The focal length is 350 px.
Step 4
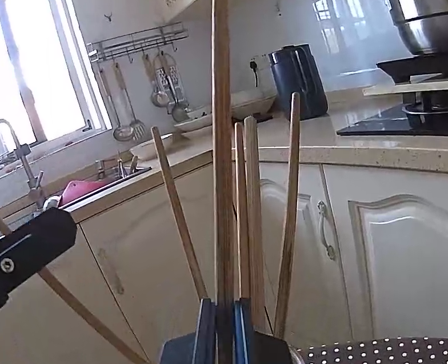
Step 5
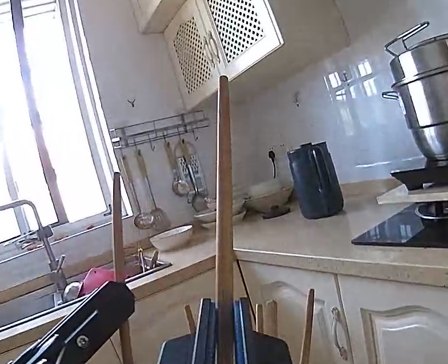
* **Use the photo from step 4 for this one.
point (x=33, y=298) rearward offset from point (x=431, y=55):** 209 millimetres
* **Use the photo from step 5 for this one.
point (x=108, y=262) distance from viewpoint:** 1344 millimetres
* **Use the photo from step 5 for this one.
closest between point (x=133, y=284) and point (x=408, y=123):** point (x=408, y=123)
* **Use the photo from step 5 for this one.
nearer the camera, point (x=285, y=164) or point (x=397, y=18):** point (x=397, y=18)
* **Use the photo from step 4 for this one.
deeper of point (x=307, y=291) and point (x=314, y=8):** point (x=314, y=8)
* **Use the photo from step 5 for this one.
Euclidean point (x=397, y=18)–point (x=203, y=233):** 1058 millimetres
